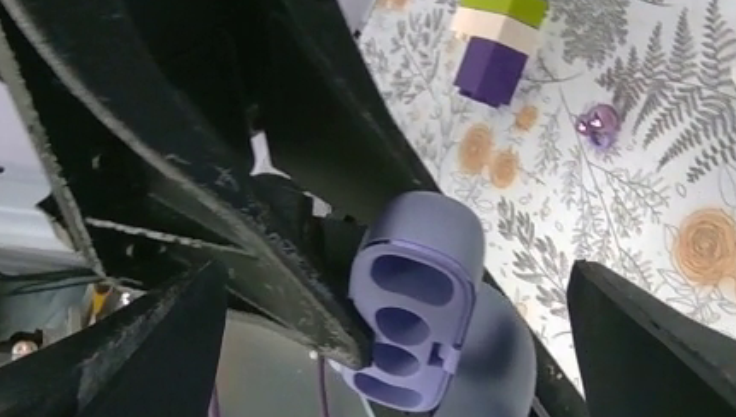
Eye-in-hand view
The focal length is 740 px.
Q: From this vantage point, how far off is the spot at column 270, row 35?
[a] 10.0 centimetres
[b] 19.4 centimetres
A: b
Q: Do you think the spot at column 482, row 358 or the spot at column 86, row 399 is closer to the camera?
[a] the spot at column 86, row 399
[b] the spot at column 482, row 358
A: a
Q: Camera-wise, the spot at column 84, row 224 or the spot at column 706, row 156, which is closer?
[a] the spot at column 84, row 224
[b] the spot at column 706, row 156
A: a
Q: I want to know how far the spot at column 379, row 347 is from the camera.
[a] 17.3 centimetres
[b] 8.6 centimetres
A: a
